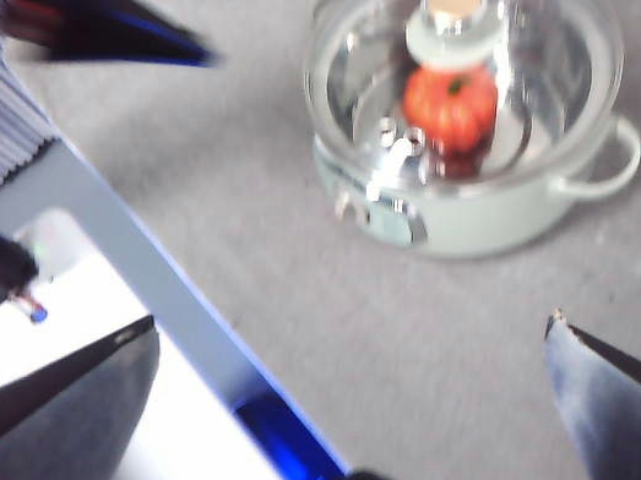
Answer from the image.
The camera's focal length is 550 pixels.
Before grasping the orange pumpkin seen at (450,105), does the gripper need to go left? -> No
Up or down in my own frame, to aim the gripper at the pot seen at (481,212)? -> down
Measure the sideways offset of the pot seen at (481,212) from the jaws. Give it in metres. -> right: 0.093
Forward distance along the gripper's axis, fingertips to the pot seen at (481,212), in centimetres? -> 26.1
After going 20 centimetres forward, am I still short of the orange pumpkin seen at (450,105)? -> Yes
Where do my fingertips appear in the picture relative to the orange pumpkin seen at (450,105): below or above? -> Below
